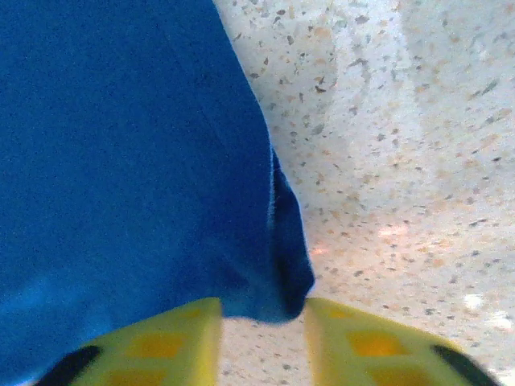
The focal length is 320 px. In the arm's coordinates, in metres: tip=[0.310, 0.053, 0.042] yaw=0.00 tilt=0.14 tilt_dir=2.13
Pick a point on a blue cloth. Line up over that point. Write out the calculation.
Blue cloth: at (149, 201)
Where the gripper would land: (268, 265)
Offset right in the picture ≈ -0.044 m
Offset up in the picture ≈ 0.024 m
Picture right, in the arm's axes = (cos(yaw), sin(yaw)) = (cos(0.00), sin(0.00)) = (1.000, 0.000)
Picture up, in the arm's axes = (-sin(yaw), cos(yaw)) = (0.000, 1.000)
Move = offset right * picture right + offset up * picture up = -0.044 * (1.000, 0.000) + 0.024 * (0.000, 1.000) = (-0.044, 0.024) m
New position = tip + move = (0.310, 0.053) + (-0.044, 0.024) = (0.266, 0.077) m
Distance to move = sqrt((-0.044)^2 + 0.024^2) = 0.050 m
Already lined up (within 0.02 m)? 0.050 >= 0.02, so no
